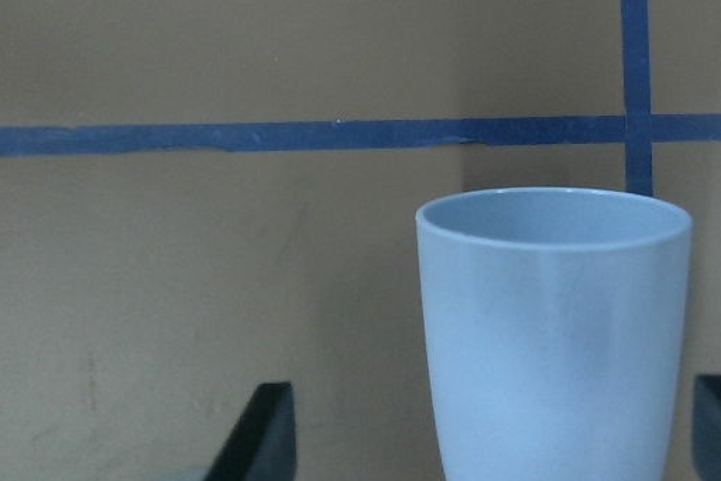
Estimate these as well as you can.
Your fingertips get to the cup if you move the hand 16 millimeters to the right, 25 millimeters up and 1 millimeter forward.
